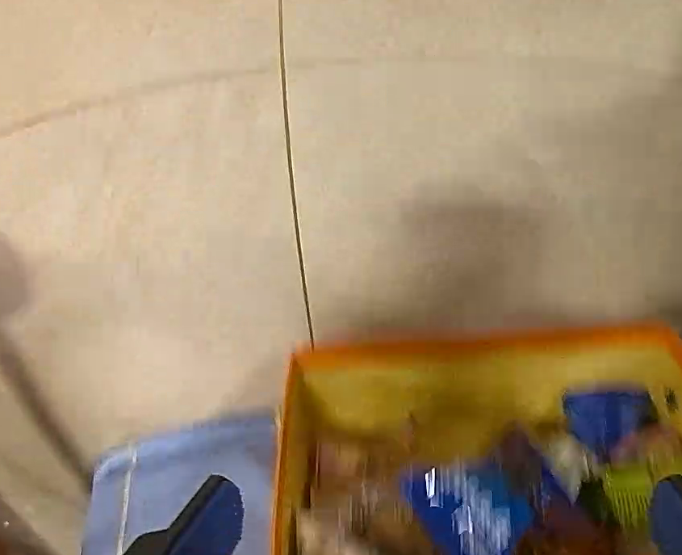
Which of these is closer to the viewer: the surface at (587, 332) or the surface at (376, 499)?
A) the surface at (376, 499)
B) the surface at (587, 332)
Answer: A) the surface at (376, 499)
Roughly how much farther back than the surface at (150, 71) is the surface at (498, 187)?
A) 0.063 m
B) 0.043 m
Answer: A) 0.063 m
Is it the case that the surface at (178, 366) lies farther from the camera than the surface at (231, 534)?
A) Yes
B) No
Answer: A) Yes
